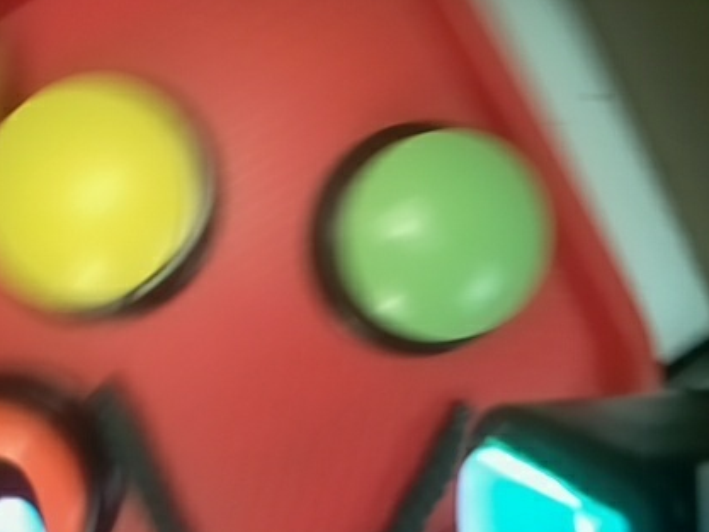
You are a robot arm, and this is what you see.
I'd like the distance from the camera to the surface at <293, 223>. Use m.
Approximately 0.218 metres.

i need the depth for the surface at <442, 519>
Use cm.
Around 23.1 centimetres.

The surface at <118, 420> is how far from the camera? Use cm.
Depth: 19.7 centimetres.

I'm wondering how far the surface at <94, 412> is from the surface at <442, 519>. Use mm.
I'd say 146 millimetres.

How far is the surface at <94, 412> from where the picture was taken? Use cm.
19.5 centimetres from the camera.

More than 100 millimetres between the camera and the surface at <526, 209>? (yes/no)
Yes

